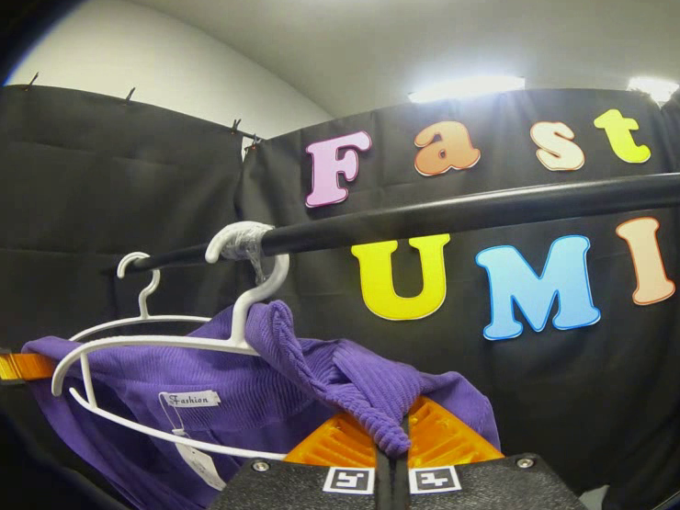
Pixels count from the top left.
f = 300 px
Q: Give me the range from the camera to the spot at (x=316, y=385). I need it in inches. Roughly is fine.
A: 5
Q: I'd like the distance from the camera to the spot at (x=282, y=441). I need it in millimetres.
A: 150
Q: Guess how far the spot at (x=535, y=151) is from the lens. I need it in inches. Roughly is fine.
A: 31
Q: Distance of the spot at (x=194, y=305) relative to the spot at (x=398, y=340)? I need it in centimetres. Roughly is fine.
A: 76
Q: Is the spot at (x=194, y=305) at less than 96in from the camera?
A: Yes
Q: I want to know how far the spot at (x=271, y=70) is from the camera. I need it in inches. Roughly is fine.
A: 86
